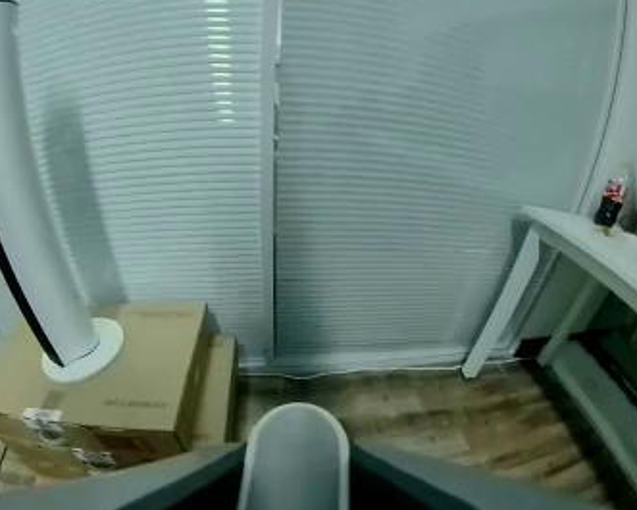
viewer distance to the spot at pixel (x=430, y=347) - 118.6 cm
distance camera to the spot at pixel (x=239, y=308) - 94.7 cm
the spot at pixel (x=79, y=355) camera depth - 58.2 cm
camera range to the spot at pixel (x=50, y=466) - 52.2 cm
